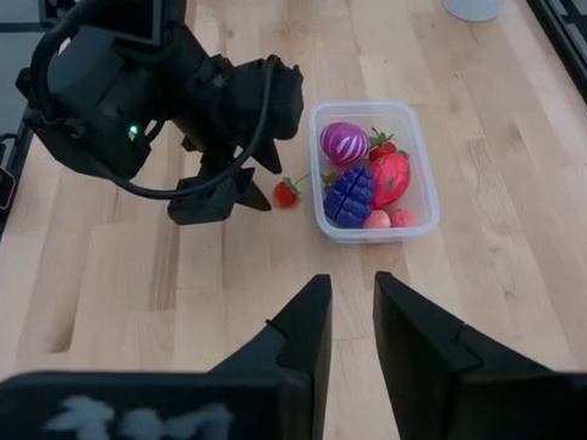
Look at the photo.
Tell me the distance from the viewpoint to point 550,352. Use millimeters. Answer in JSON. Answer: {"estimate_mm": 361}
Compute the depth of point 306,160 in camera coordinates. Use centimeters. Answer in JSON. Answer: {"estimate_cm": 47.3}
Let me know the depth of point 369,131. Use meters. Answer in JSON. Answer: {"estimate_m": 0.466}
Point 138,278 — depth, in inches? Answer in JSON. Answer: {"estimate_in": 15.8}
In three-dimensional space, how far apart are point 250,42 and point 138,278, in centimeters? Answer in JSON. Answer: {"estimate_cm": 37.7}
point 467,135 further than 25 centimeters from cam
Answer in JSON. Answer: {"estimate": true}
